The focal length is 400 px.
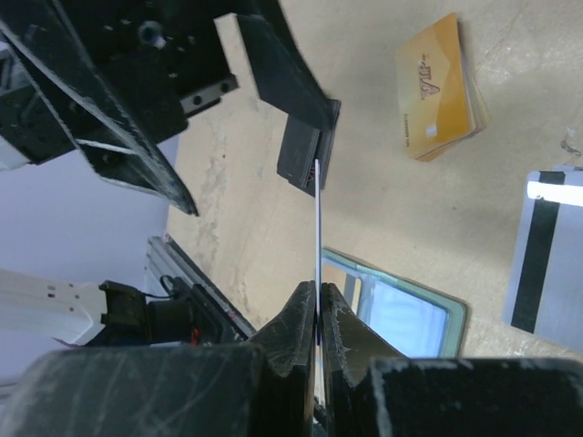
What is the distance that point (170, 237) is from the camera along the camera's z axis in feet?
2.540

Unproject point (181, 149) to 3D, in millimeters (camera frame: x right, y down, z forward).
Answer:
(-198, -125, 742)

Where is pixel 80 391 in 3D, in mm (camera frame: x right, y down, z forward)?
(-17, 14, 33)

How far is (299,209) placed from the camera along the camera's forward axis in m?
0.410

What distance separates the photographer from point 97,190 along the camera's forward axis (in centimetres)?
78.4

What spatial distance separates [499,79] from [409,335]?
0.585ft

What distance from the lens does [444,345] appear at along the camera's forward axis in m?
0.251

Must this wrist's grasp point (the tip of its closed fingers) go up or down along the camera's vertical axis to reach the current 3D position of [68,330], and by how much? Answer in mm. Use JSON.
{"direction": "down", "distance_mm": 104}

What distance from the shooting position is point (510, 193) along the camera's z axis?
0.735 feet

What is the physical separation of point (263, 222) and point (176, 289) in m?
0.285

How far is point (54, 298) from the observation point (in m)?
0.474

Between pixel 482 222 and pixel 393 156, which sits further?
pixel 393 156

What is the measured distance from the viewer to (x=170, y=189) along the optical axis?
18.1 cm

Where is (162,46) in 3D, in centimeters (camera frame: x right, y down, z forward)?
(-7.0, -9.4, 22.4)

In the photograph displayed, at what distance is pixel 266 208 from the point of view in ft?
1.535

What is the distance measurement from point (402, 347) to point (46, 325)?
410mm

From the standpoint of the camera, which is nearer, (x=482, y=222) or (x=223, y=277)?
(x=482, y=222)

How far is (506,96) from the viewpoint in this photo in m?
0.229

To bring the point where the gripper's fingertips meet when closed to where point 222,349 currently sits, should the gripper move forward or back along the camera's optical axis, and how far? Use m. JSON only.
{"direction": "back", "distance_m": 0.113}

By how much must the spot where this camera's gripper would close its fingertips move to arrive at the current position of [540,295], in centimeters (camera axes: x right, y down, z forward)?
(11.9, 1.2, 4.7)

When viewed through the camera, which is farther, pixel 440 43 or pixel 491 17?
pixel 440 43

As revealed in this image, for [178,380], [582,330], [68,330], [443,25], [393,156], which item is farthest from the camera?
[68,330]

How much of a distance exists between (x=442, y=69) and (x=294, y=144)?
7.03 inches

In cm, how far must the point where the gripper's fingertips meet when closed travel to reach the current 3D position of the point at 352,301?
18.0

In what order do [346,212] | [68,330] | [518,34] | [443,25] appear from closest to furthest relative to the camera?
[518,34], [443,25], [346,212], [68,330]

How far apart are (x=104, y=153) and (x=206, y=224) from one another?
40.2cm

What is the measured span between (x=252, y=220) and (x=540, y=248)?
0.346 metres
